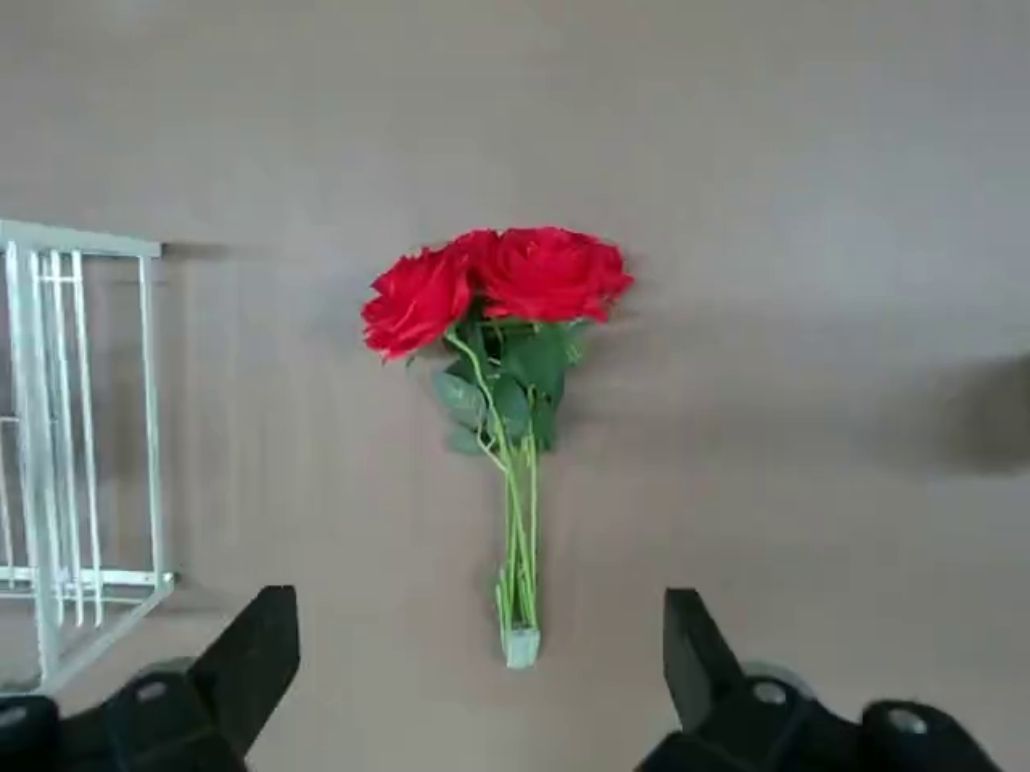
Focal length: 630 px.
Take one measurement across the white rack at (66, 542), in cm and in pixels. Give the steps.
Physical span ≈ 31.3 cm
Edge pixels: (86, 234), (86, 666)
Span in the image = 666 − 234 = 432 px
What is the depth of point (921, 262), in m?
0.530
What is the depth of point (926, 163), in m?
0.519
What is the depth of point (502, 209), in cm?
52.9
